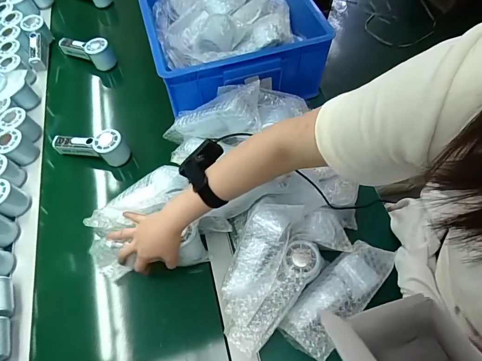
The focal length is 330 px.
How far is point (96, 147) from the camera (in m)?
0.663
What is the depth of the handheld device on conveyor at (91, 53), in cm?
84.8
